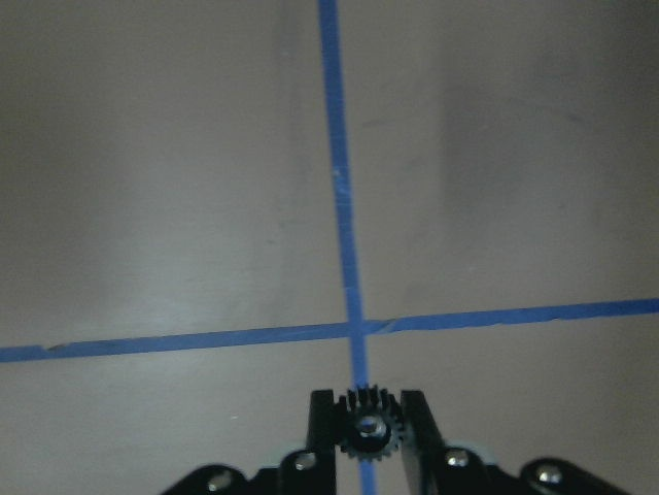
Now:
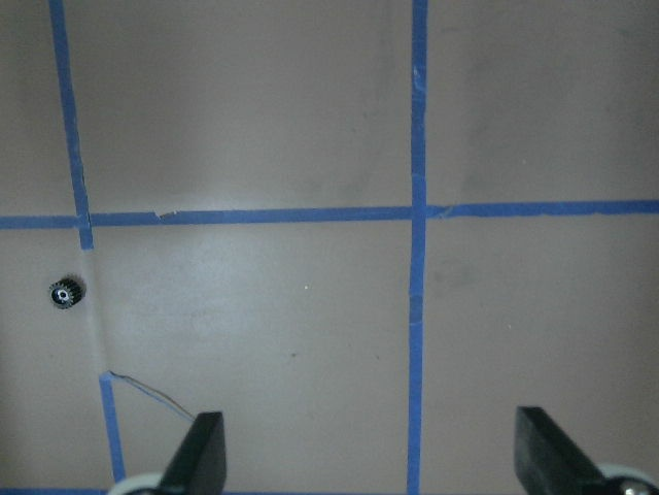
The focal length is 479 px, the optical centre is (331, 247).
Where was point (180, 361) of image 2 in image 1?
out of view
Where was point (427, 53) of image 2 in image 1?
[351, 151]
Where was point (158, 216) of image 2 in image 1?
[45, 349]
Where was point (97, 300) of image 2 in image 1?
out of view
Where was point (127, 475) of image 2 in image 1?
out of view
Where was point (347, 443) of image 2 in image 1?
out of view
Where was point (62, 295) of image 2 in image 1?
out of view
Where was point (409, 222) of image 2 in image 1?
[347, 339]
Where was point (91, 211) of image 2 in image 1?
out of view
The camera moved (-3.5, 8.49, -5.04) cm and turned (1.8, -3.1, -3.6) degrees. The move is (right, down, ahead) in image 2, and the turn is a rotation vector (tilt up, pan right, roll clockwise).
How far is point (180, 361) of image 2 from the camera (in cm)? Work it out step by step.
Same point in image 1: out of view, so can't triangulate
Estimated depth ≈ 37.8 cm
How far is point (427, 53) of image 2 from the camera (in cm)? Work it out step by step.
Same point in image 1: (351, 151)
Lens distortion: small
Without the rotation = (351, 151) rotated by (-1.8, 3.1, 3.6) degrees = (382, 168)
Shift in y = 168 - 53 = 115 px
Pixels from centre = 168 - 247 = -79 px
Depth = (focal length * move down - pixels from centre * move ahead) / shift = (479 * 8.49 - (-79) * (-5.04)) / 115 = (4066.71 - 398.16) / 115 = 3668.55 / 115 = 31.9 cm
